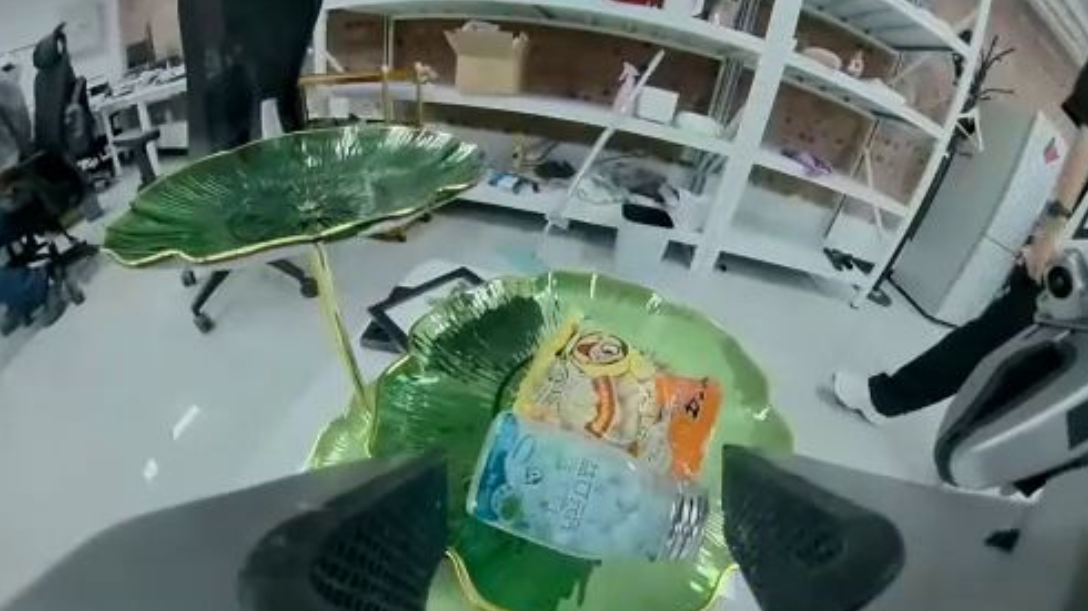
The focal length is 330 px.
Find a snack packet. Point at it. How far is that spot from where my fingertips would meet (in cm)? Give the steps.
Where the fingertips would meet: at (611, 441), depth ≈ 11.0 cm
Snack packet: at (591, 385), depth ≈ 15.8 cm
Forward = object depth − fingertip depth = 15.8 − 11.0 = 4.8 cm
Right of the fingertips ≈ -0.6 cm
Down from the fingertips ≈ -0.6 cm
Distance = √(forward² + right² + down²) = √(4.8² + (-0.6)² + (-0.6)²) = 4.9 cm
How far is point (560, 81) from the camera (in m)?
1.707
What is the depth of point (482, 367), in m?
0.163
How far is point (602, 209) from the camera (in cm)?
151.3
